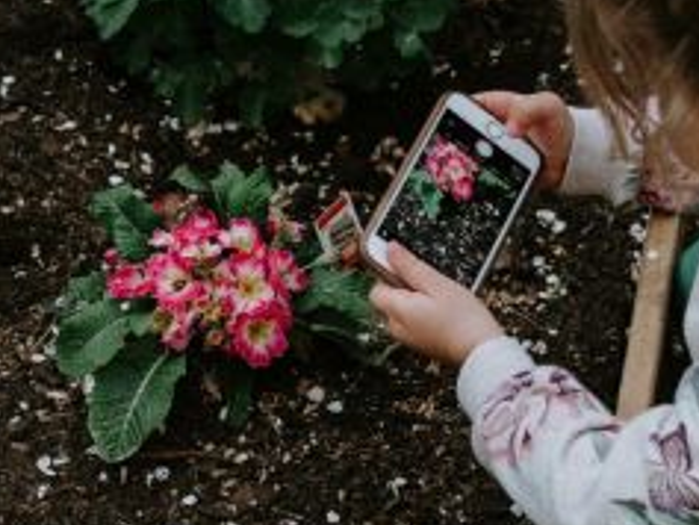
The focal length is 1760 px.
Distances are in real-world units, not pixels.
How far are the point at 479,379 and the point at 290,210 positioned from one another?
682 mm

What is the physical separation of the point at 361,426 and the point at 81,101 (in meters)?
0.73

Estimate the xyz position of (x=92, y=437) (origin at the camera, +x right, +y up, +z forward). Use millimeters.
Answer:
(-337, -229, 2313)

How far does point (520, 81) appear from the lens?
2.78m

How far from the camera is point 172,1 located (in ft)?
8.48

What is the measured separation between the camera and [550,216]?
264cm

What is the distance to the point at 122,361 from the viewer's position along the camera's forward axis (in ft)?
7.61

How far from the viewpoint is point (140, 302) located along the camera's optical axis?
2351 millimetres

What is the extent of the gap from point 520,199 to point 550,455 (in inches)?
20.9

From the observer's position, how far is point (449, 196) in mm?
2363

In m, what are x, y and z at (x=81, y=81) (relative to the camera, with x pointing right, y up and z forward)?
(-0.43, 0.29, 2.78)

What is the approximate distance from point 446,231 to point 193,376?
40 cm

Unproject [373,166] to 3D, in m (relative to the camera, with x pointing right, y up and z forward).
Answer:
(0.04, 0.15, 2.67)

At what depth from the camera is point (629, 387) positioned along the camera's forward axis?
2.20m

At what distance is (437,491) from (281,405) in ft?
0.81

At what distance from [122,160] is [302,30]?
0.39m

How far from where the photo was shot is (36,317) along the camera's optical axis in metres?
2.49

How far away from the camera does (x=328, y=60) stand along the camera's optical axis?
2462 mm
